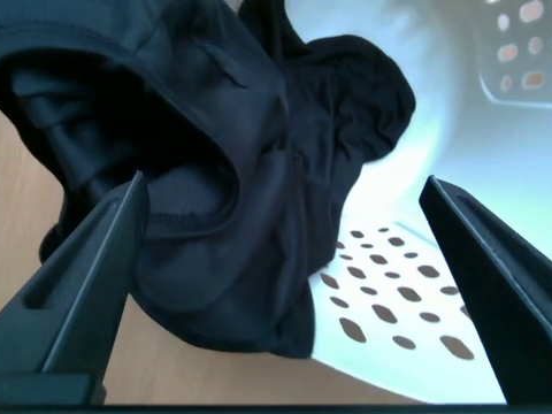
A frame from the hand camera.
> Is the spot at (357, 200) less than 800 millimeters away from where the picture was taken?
Yes
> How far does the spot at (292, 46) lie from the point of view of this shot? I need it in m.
0.458 meters
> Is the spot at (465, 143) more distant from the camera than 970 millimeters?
No
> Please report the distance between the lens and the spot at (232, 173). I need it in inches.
7.3 inches
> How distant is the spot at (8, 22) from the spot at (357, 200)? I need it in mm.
405 millimeters
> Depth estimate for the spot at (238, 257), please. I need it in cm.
18.6 centimeters
